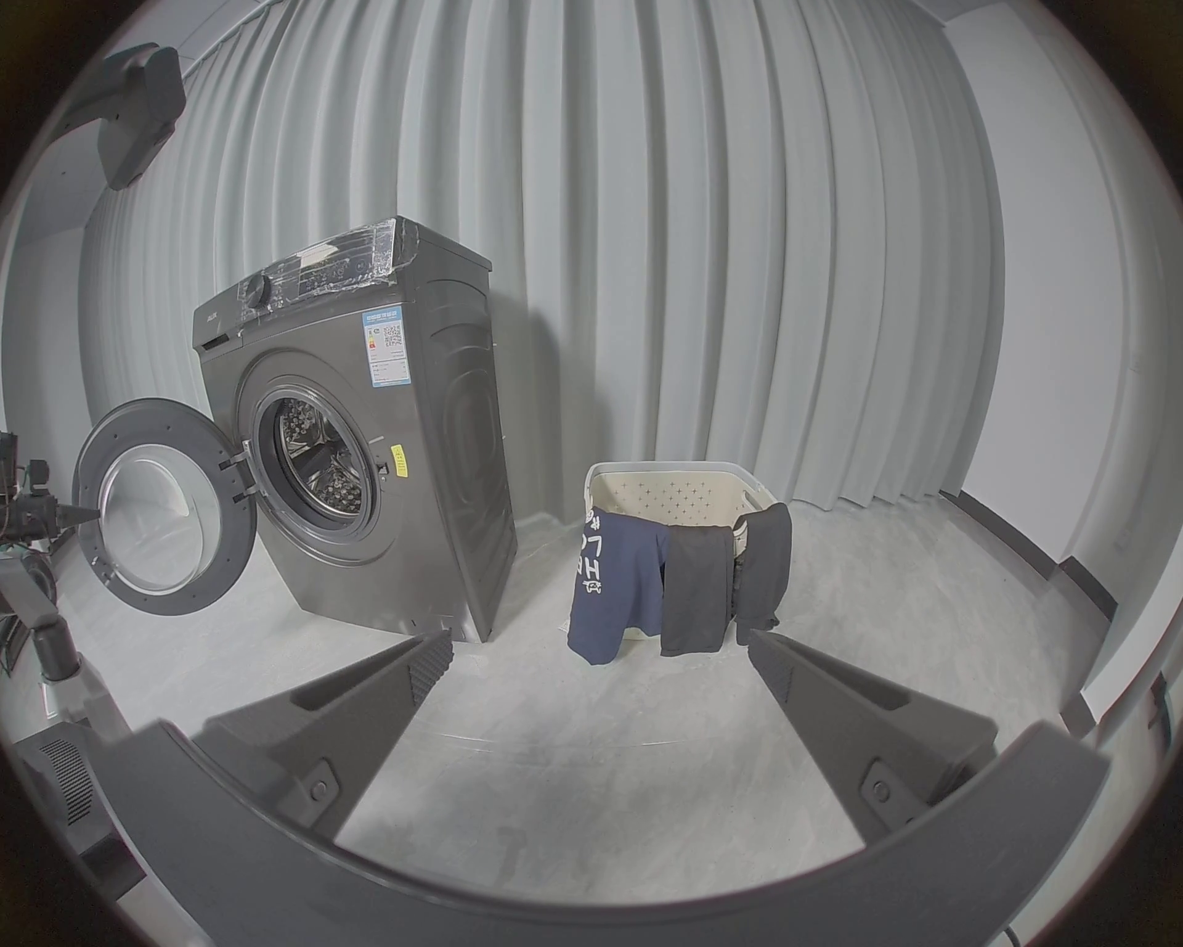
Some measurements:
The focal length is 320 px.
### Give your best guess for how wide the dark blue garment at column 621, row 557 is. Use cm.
16 centimeters

